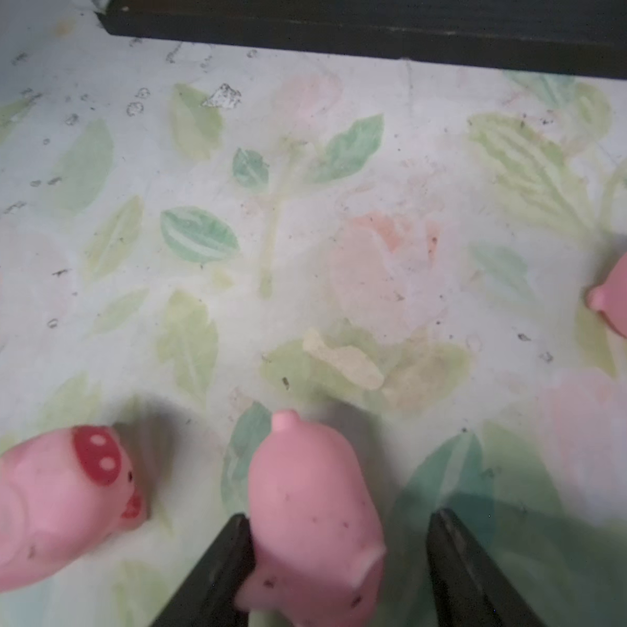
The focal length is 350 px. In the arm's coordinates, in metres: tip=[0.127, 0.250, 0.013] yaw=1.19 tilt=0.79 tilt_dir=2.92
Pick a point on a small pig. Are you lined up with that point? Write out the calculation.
Small pig: pixel (314, 578)
Where the gripper would land if it went straight down: (333, 525)
Error right in the picture ~ -0.001 m
Error up in the picture ~ -0.006 m
Picture right, in the arm's axes = (cos(yaw), sin(yaw)) = (cos(1.19), sin(1.19)) = (0.372, 0.928)
Picture up, in the arm's axes = (-sin(yaw), cos(yaw)) = (-0.928, 0.372)
Move = error right * picture right + error up * picture up = -0.001 * (0.372, 0.928) + (-0.006) * (-0.928, 0.372) = (0.005, -0.003) m
New position = tip + move = (0.127, 0.250) + (0.005, -0.003) = (0.132, 0.247) m
Length of the move = sqrt(0.005**2 + (-0.003)**2) = 0.006 m
Lined up (within 0.02 m)? 0.006 < 0.02, so yes
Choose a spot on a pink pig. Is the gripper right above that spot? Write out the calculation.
Pink pig: pixel (60, 499)
Where the gripper would land if it went straight down: (333, 525)
Error right in the picture ~ -0.062 m
Error up in the picture ~ 0.007 m
Picture right, in the arm's axes = (cos(yaw), sin(yaw)) = (cos(1.19), sin(1.19)) = (0.372, 0.928)
Picture up, in the arm's axes = (-sin(yaw), cos(yaw)) = (-0.928, 0.372)
Move = error right * picture right + error up * picture up = -0.062 * (0.372, 0.928) + 0.007 * (-0.928, 0.372) = (-0.030, -0.055) m
New position = tip + move = (0.127, 0.250) + (-0.030, -0.055) = (0.097, 0.195) m
Length of the move = sqrt((-0.030)**2 + (-0.055)**2) = 0.063 m
Lined up (within 0.02 m)? 0.063 >= 0.02, so no
